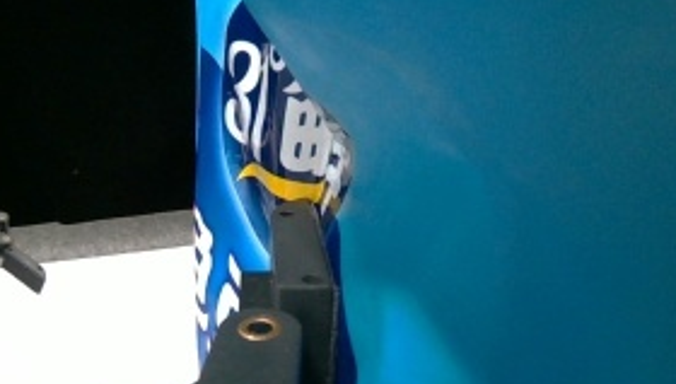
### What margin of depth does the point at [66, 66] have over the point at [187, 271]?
Roughly 35.7 centimeters

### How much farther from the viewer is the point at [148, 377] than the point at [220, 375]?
Roughly 35.7 centimeters

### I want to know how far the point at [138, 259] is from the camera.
Roughly 52.9 centimeters

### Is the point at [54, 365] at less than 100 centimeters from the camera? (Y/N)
Y

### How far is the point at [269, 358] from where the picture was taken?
Roughly 6.6 centimeters

